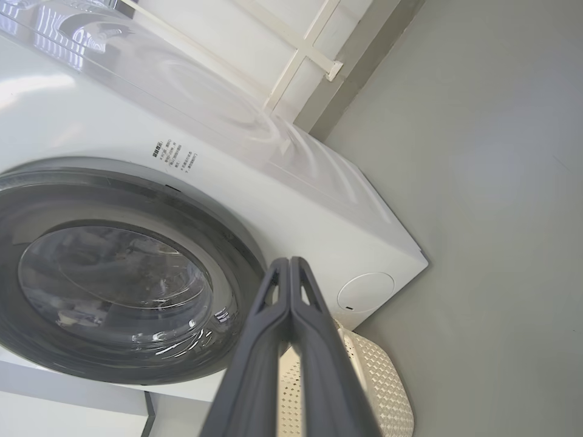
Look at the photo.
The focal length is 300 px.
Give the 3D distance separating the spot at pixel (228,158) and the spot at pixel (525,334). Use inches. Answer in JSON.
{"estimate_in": 17}
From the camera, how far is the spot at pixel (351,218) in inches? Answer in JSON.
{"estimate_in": 18}
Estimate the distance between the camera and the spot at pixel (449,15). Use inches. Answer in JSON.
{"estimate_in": 30}
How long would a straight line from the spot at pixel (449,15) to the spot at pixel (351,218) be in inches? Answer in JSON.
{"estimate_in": 28}
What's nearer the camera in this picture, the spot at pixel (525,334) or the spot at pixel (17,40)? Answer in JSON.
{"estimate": "spot at pixel (17,40)"}
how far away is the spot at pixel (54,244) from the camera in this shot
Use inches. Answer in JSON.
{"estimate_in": 16}
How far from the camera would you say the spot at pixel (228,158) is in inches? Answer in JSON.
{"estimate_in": 14}
